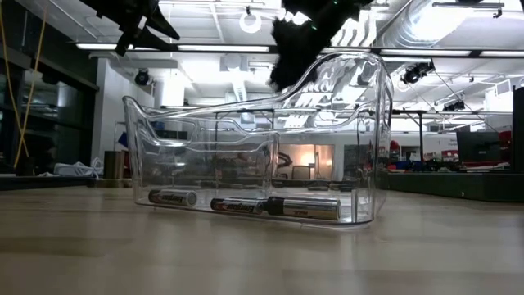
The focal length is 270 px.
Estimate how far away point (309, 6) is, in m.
0.523
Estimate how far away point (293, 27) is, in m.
0.445
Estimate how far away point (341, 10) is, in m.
0.495
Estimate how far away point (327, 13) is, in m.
0.496
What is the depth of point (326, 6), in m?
0.500
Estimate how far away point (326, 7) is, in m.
0.500
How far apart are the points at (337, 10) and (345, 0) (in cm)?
2.3
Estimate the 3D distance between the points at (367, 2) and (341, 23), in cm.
7.6
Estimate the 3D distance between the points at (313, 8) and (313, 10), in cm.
0.4
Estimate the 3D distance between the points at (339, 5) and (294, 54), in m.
0.128
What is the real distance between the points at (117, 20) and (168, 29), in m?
0.092
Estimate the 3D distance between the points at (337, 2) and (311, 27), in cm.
6.2
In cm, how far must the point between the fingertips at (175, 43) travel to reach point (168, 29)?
4.0
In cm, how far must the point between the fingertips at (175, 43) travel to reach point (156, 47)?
4.0
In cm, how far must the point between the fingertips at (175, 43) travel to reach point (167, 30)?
4.1
